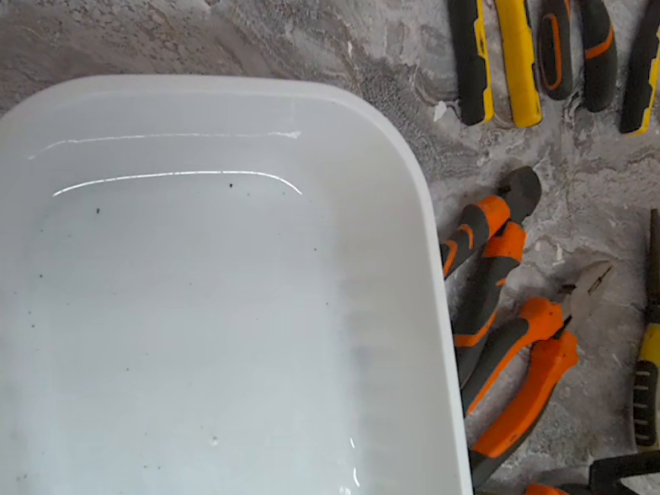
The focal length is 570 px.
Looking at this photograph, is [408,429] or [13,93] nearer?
[13,93]

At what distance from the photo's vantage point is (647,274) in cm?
39.1

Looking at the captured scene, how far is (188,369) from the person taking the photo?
231mm

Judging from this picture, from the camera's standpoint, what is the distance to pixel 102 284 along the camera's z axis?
218 mm

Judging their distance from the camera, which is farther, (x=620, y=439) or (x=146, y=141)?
(x=620, y=439)

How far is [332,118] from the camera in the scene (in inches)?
8.44

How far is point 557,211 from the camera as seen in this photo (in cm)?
35.4

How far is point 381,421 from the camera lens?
0.253m

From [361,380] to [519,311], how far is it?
0.112m

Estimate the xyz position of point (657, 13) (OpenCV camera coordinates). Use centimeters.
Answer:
(23.1, -15.3, 40.2)

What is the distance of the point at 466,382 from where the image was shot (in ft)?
0.945

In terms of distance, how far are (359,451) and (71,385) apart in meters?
0.128

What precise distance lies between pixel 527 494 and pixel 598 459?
0.055 metres

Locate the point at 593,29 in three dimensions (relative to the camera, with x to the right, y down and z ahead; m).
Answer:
(0.170, -0.131, 0.367)

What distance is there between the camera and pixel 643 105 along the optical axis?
382 millimetres

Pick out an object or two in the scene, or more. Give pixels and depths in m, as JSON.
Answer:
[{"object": "storage box", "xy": [201, 306], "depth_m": 0.236}]

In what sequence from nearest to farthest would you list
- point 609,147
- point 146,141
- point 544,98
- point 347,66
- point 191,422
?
point 146,141, point 191,422, point 347,66, point 544,98, point 609,147

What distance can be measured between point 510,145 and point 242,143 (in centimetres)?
18.0
